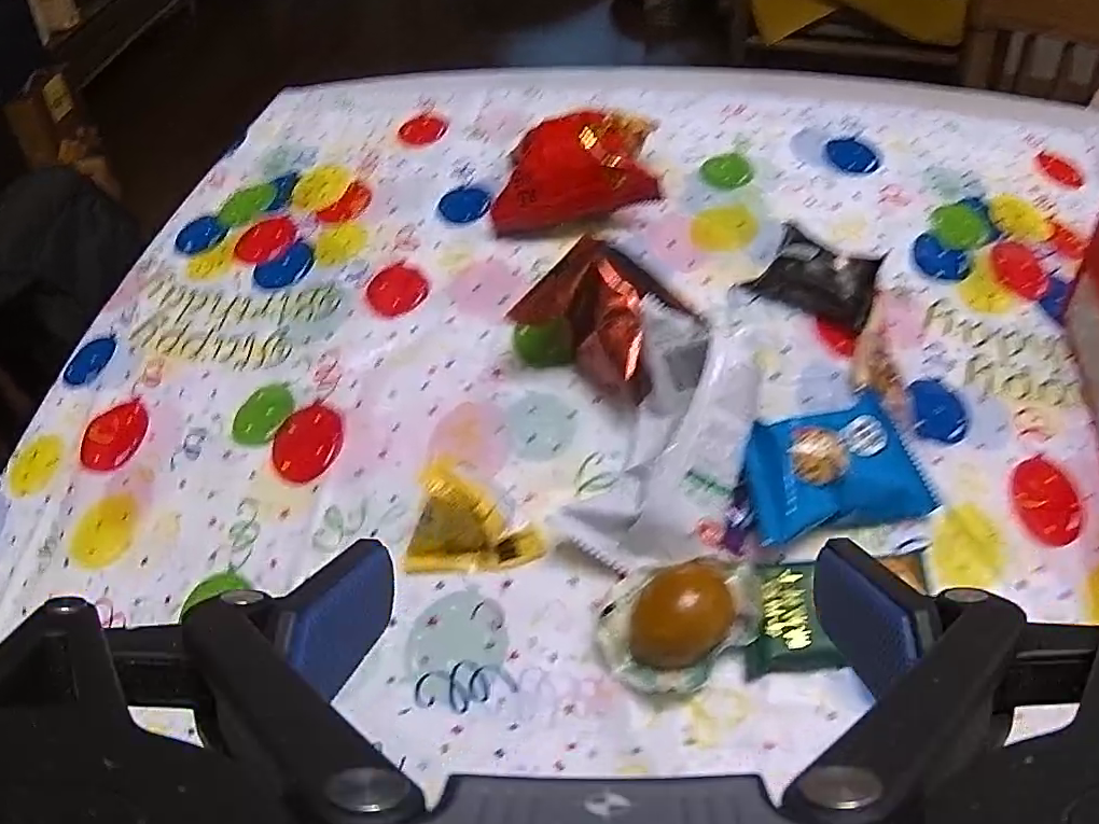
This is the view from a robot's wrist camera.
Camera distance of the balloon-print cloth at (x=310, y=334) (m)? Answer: Its depth is about 0.441 meters.
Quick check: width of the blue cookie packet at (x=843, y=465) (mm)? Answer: 51 millimeters, roughly.
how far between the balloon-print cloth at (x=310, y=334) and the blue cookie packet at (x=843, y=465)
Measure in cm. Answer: It's about 29.7 centimeters.
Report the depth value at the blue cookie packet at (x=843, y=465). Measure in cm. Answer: Maybe 33.7 centimeters.
